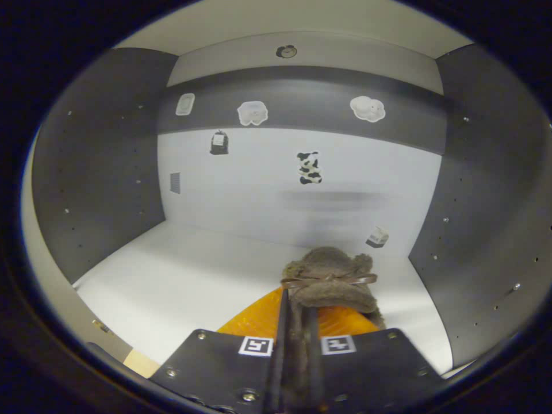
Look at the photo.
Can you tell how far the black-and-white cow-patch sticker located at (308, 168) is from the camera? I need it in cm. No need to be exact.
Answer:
25 cm.
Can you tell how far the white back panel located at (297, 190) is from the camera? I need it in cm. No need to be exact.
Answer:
27 cm.
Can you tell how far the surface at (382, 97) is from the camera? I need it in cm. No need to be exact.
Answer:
18 cm.
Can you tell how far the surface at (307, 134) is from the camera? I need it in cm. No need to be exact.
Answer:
23 cm.
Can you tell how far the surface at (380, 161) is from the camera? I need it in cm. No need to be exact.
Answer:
22 cm.
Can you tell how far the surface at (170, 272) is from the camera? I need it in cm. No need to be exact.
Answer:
22 cm.
